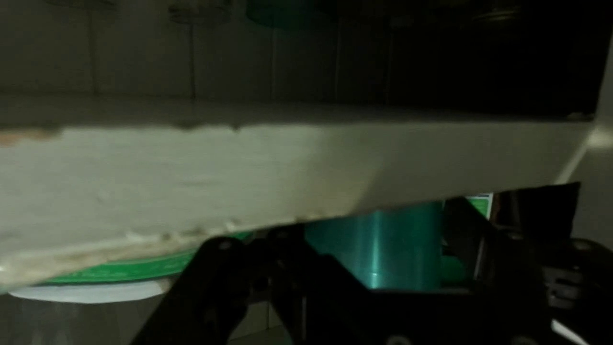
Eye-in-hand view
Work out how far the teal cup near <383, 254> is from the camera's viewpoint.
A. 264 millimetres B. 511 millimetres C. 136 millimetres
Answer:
C. 136 millimetres
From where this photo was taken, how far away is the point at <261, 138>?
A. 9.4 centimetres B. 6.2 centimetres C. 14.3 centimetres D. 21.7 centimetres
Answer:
B. 6.2 centimetres
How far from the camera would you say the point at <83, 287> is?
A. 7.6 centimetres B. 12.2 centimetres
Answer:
B. 12.2 centimetres
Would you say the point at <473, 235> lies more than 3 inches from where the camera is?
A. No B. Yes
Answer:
B. Yes
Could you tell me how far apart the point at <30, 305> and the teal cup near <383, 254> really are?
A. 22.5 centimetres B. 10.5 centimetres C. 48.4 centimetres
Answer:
A. 22.5 centimetres
